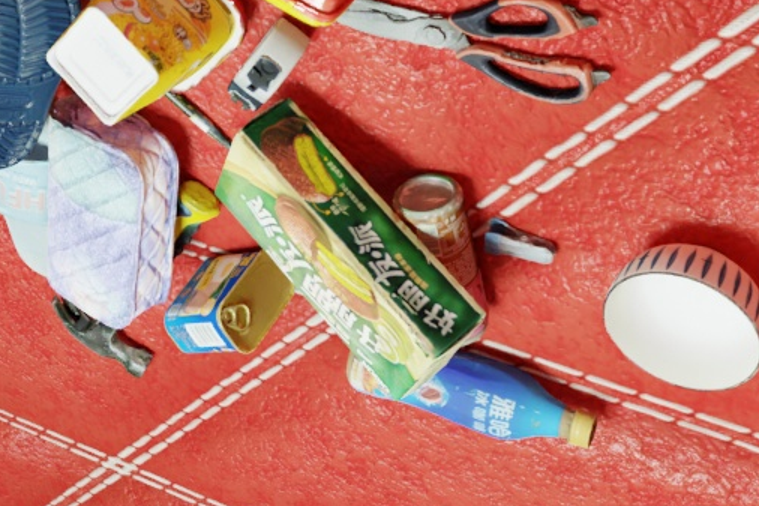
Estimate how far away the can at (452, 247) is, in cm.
113.1
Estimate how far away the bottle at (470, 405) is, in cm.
120.8
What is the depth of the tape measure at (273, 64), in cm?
108.3
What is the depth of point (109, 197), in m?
1.230
